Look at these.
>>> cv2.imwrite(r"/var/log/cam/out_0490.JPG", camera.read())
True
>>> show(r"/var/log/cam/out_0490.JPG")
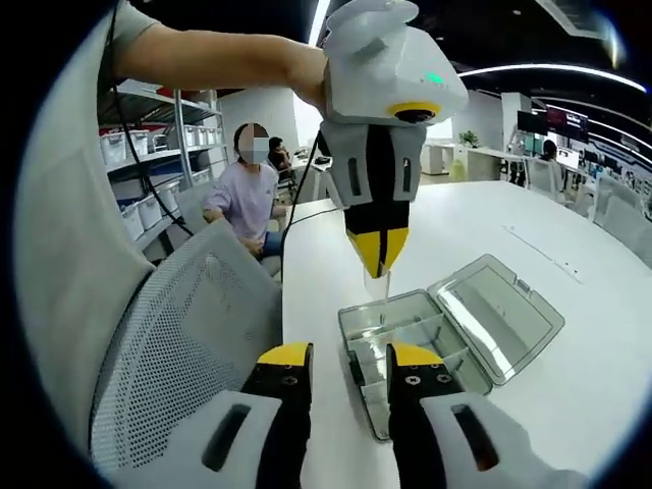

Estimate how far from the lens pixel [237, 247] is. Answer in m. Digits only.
0.319
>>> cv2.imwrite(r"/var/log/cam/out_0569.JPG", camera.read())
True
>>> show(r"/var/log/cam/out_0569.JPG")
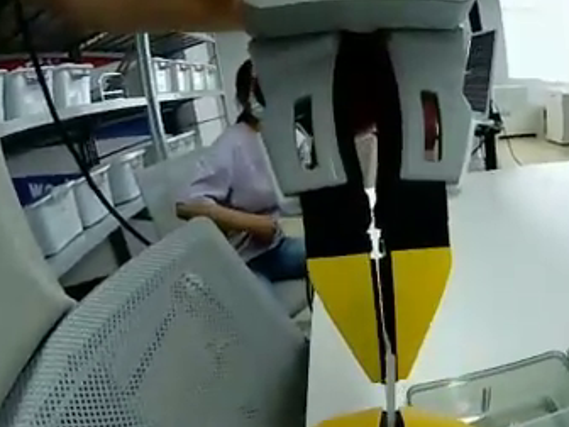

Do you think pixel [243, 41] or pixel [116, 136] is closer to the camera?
pixel [116, 136]
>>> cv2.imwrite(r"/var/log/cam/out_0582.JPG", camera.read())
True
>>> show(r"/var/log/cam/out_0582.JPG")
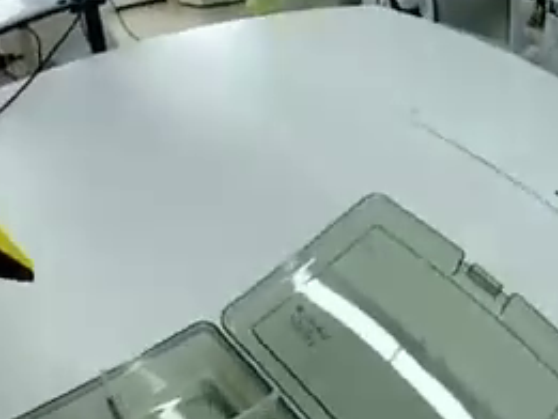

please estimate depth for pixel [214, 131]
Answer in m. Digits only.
0.471
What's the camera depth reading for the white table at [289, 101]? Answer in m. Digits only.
0.547
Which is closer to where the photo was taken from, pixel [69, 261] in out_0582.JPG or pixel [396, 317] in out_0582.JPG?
pixel [396, 317] in out_0582.JPG
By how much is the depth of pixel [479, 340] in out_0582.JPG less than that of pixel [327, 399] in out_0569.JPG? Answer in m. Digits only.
0.070
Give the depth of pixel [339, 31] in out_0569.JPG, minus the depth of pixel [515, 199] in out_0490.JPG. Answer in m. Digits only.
-0.581
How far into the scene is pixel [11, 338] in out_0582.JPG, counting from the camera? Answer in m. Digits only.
0.241
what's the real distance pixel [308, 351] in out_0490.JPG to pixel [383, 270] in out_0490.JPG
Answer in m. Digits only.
0.104
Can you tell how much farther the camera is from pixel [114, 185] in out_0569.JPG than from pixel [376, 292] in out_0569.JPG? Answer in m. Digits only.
1.737
